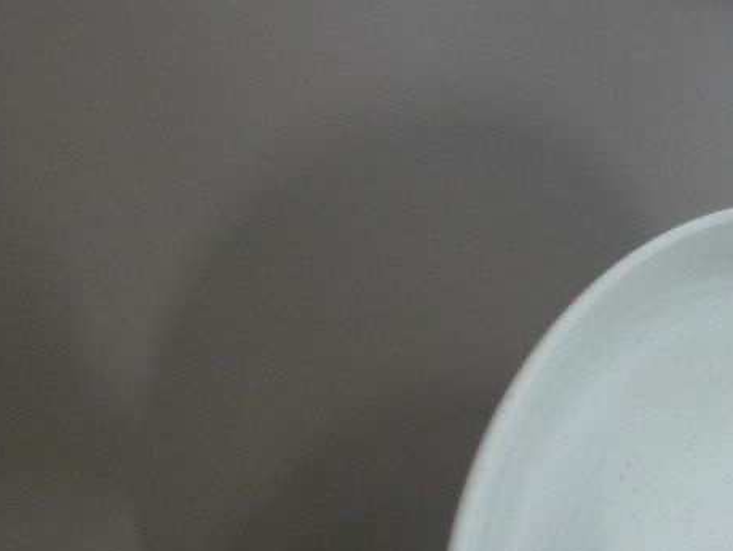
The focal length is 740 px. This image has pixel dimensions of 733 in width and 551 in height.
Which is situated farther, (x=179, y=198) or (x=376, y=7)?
(x=376, y=7)

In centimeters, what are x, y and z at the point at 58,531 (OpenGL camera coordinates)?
(-7.5, -6.2, -18.4)

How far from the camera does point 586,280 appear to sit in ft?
0.826

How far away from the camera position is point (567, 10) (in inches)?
9.96

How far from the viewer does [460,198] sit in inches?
9.17

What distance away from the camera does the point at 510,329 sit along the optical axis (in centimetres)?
23.8

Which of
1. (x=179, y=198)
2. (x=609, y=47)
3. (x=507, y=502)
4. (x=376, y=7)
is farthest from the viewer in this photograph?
(x=609, y=47)

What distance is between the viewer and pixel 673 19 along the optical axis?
0.893ft

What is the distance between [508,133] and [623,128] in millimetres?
49

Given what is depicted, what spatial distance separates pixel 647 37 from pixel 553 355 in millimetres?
150

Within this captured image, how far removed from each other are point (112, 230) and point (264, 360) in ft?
0.172

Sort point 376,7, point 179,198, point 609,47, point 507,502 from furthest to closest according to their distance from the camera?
point 609,47
point 376,7
point 179,198
point 507,502

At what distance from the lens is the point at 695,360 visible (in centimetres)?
20.0

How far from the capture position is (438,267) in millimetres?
229

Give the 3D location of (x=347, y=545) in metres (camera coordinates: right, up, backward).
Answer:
(-0.005, -0.077, -0.213)

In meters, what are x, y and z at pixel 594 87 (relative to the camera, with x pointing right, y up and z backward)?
(0.080, 0.066, -0.256)

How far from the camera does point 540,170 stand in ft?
0.805

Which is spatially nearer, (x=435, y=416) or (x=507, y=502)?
(x=507, y=502)

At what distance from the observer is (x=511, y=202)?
24.0 cm

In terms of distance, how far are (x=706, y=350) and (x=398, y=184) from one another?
0.325ft

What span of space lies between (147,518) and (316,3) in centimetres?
14.9

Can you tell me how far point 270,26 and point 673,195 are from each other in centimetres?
15.7

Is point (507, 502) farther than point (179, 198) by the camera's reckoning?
No
